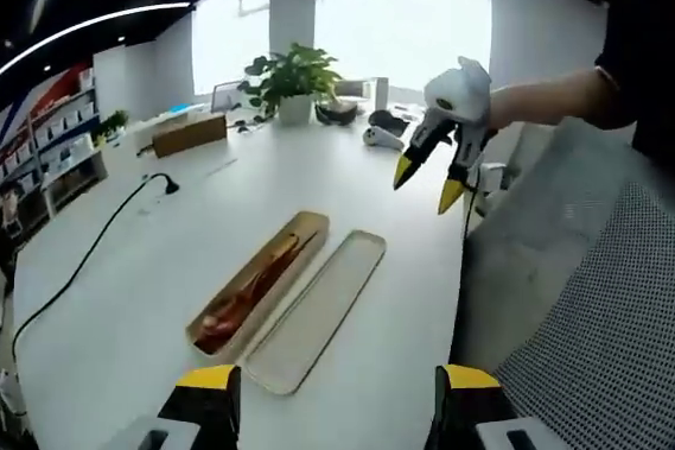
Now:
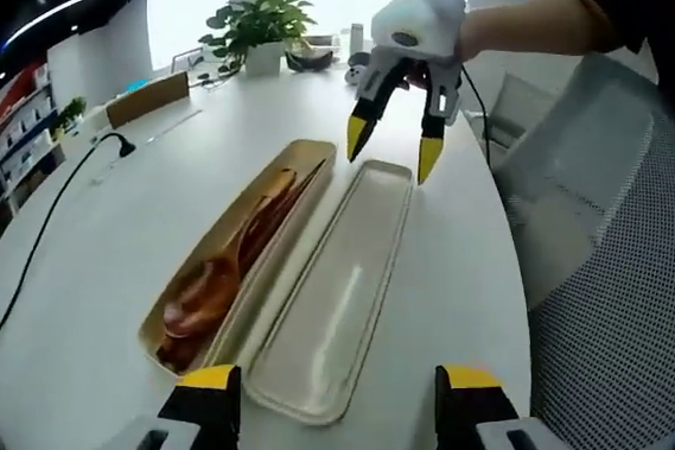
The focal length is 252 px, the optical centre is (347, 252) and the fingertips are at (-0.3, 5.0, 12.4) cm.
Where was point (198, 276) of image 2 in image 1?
[228, 302]
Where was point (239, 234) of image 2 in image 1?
[253, 281]
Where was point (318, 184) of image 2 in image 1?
[313, 247]
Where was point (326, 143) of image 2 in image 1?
[323, 215]
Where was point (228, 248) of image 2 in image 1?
[245, 289]
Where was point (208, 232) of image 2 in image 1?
[235, 276]
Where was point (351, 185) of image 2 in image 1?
[337, 250]
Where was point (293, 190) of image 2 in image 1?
[294, 252]
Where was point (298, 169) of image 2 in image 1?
[300, 235]
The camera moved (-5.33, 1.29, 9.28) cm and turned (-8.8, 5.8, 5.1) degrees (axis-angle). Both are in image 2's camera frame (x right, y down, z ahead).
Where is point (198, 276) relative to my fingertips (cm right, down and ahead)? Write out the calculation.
In image 1: (228, 302)
Lens distortion: too large to triangulate
Estimated depth: about 13.1 cm
Right of the camera: about -8.9 cm
Down from the camera: about 1.4 cm
From the fingertips = (right, down, depth) - fingertips = (-8.9, 1.4, 13.1) - (-0.3, 5.0, 12.4) = (-8.6, -3.6, 0.7) cm
Is that point where the fingertips would close? no
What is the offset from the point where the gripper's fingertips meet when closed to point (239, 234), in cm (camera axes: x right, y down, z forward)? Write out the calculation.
In image 1: (253, 281)
Lens distortion: too large to triangulate
Estimated depth: about 16.4 cm
Right of the camera: about -7.5 cm
Down from the camera: about -1.3 cm
From the fingertips = (right, down, depth) - fingertips = (-7.5, -1.3, 16.4) - (-0.3, 5.0, 12.4) = (-7.2, -6.3, 4.0) cm
Is that point where the fingertips would close? no
